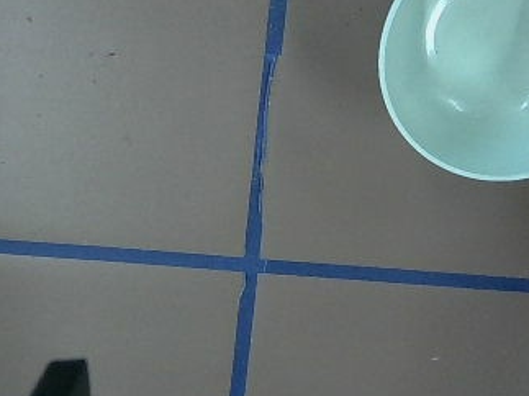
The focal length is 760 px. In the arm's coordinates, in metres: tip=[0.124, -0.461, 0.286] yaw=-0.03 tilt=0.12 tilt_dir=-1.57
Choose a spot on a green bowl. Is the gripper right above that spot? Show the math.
Green bowl: pixel (510, 58)
Spot straight below the gripper: (278, 80)
Offset right in the image: about 0.134 m
Offset up in the image: about 0.011 m
Image right, in the arm's axes = (cos(yaw), sin(yaw)) = (cos(-0.03), sin(-0.03)) = (1.000, -0.030)
Image up, in the arm's axes = (-sin(yaw), cos(yaw)) = (0.030, 1.000)
Move = offset right * image right + offset up * image up = 0.134 * (1.000, -0.030) + 0.011 * (0.030, 1.000) = (0.134, 0.007) m
Goal = tip + move = (0.124, -0.461) + (0.134, 0.007) = (0.258, -0.454) m
Distance to move = sqrt(0.134^2 + 0.007^2) = 0.134 m
Lined up (within 0.02 m)? 0.134 >= 0.02, so no
